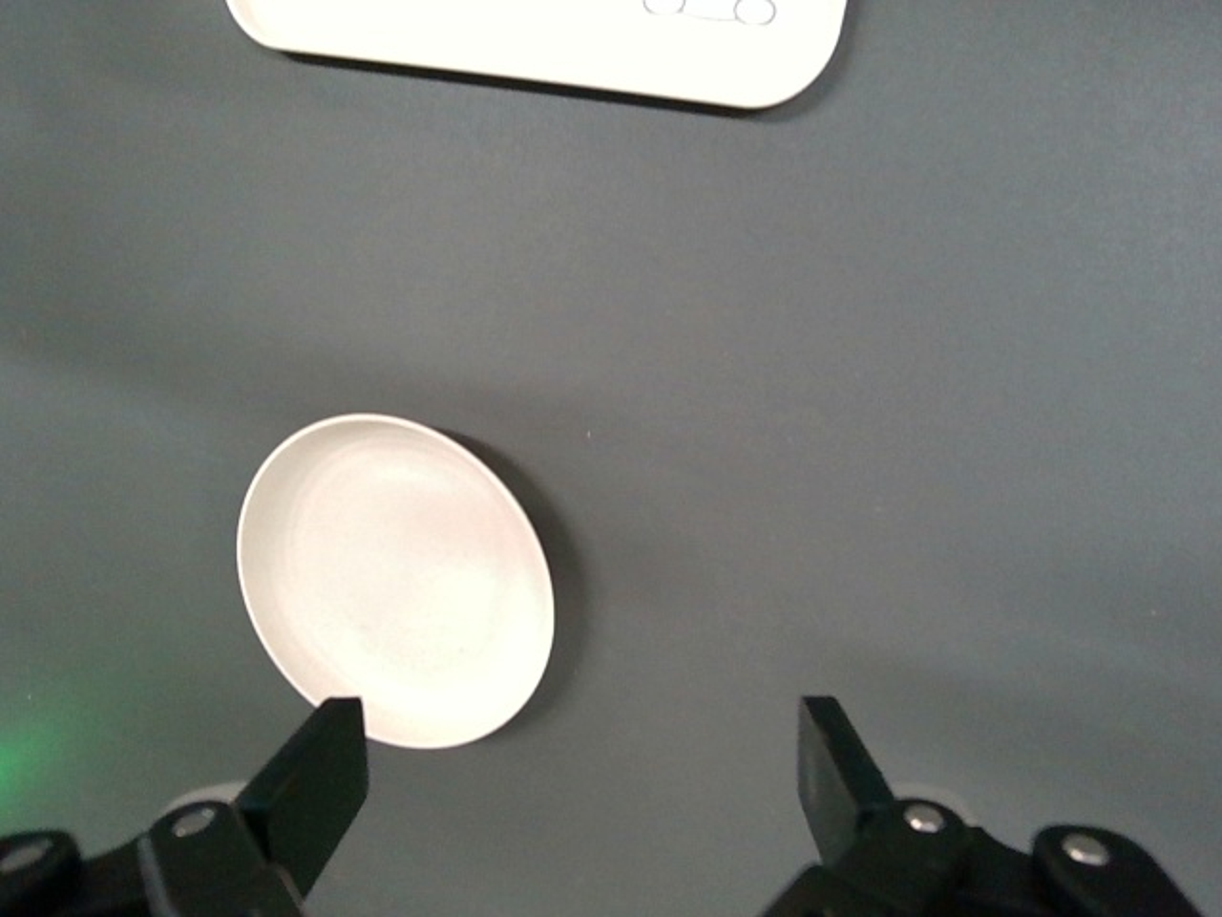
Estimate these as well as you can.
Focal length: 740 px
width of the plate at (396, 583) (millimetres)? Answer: 195 millimetres
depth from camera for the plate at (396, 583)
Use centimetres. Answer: 43.3 centimetres
